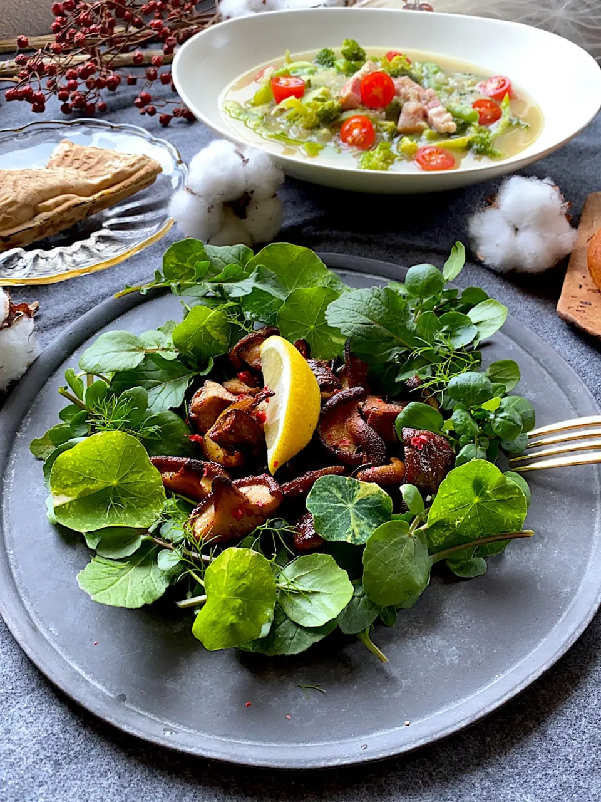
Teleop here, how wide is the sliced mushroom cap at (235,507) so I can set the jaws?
2.7 cm.

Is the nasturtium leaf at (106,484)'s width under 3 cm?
No.

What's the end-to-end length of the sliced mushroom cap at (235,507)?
4.1 cm.

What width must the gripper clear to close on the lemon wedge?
2.4 cm.

